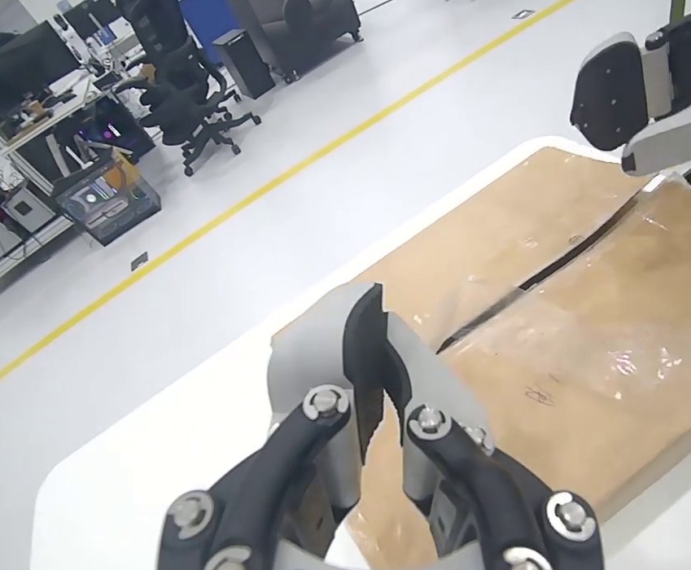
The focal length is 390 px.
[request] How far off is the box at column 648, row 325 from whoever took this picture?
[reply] roughly 21 cm
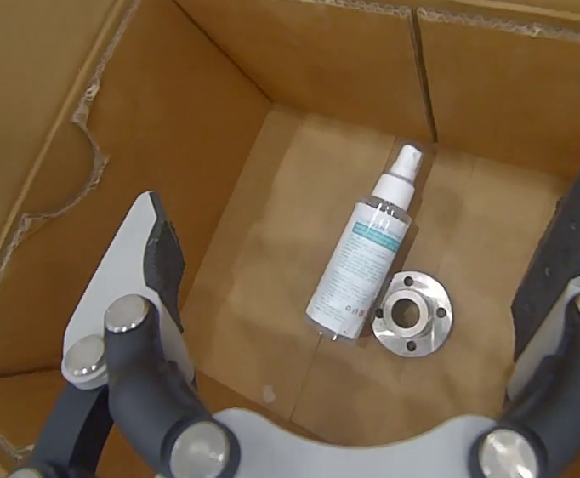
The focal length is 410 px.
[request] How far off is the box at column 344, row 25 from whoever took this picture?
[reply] roughly 18 cm
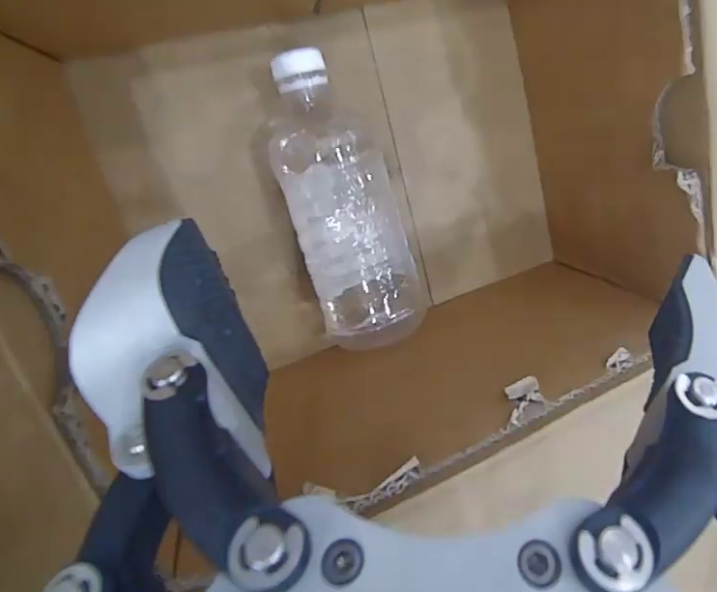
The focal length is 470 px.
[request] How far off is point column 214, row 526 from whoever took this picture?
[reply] roughly 8 cm
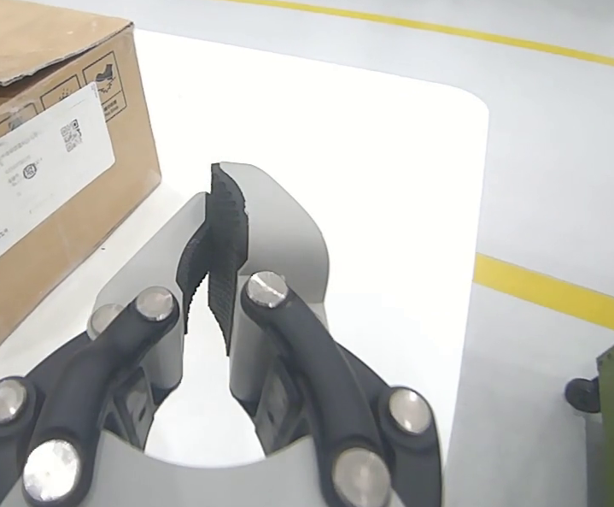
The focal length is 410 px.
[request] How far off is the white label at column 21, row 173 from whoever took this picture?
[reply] roughly 23 cm
